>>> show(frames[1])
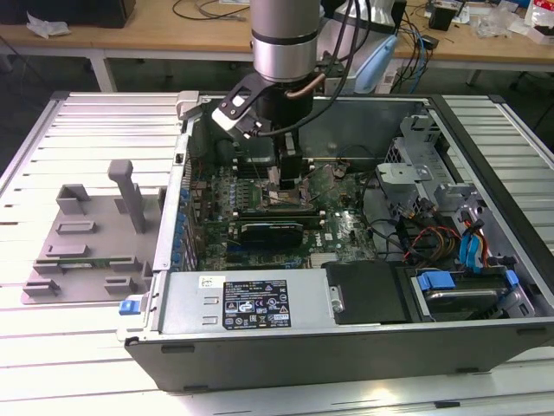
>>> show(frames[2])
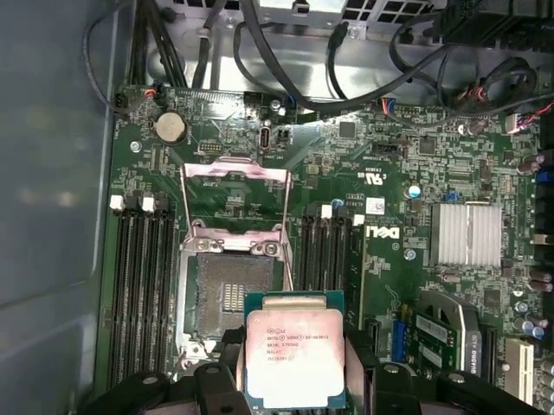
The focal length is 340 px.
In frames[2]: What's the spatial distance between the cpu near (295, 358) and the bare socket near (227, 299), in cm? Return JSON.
{"result_cm": 10}
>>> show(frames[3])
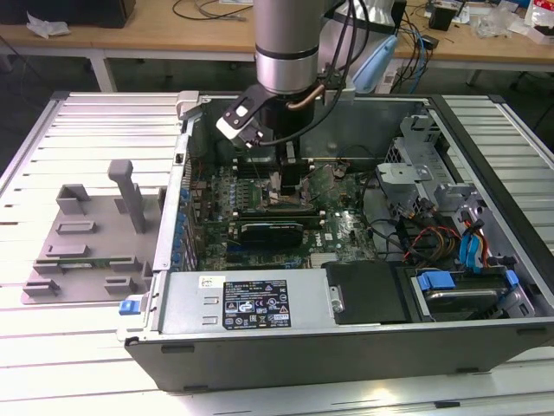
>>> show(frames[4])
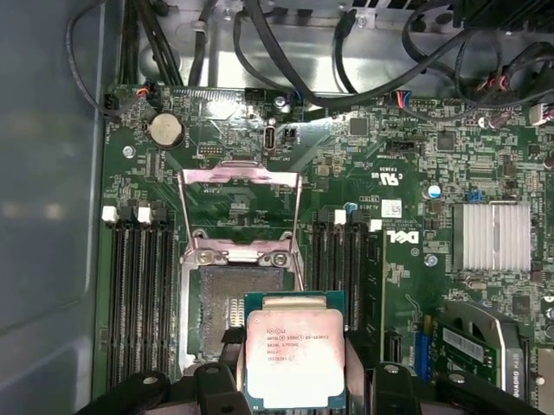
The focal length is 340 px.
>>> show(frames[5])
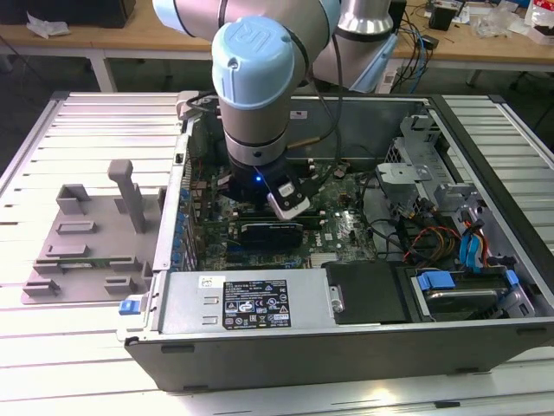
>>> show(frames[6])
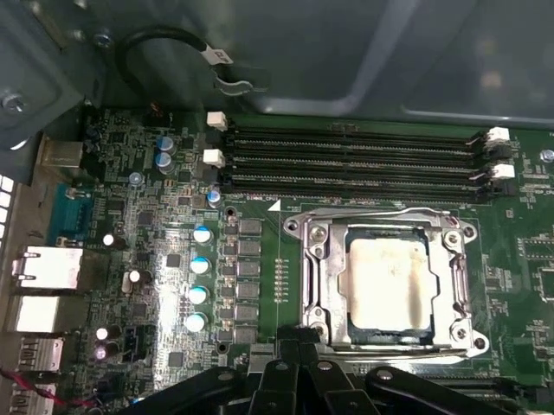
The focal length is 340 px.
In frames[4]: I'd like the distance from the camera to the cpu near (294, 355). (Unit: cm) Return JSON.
{"result_cm": 15}
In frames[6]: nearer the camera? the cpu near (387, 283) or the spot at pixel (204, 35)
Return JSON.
{"result": "spot at pixel (204, 35)"}
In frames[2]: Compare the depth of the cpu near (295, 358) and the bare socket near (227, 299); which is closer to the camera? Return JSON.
{"result": "cpu"}
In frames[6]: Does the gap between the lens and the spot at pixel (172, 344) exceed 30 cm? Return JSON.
{"result": false}
